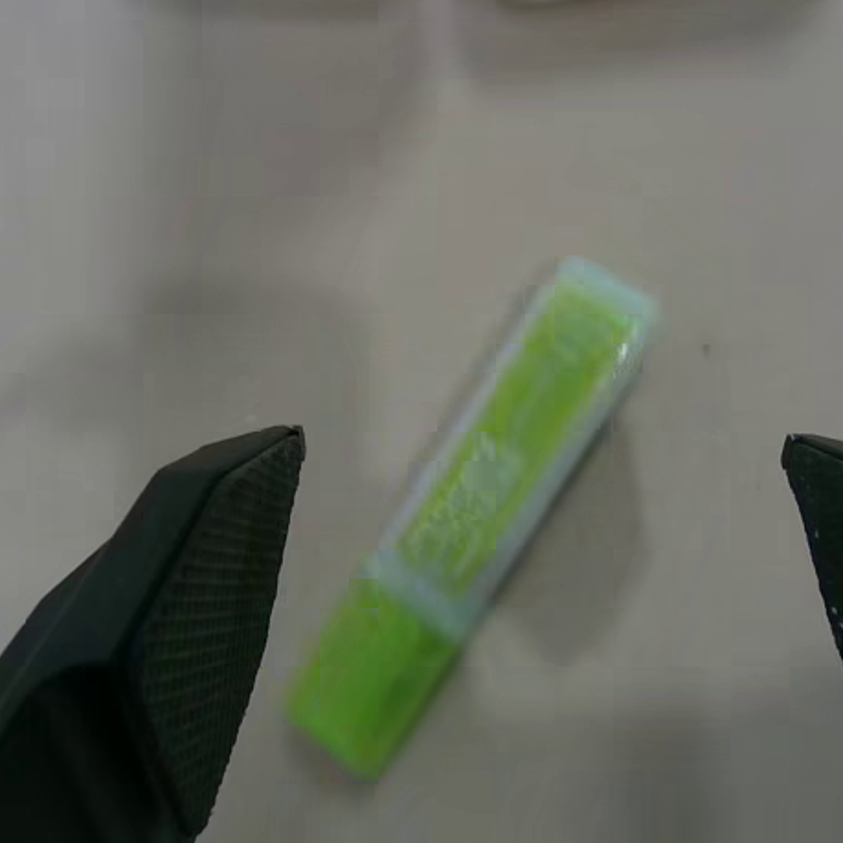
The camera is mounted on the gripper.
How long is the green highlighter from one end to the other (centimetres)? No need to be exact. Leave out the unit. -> 11
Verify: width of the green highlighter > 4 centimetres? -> Nope.
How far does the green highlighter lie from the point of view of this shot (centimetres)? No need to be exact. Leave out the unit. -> 14
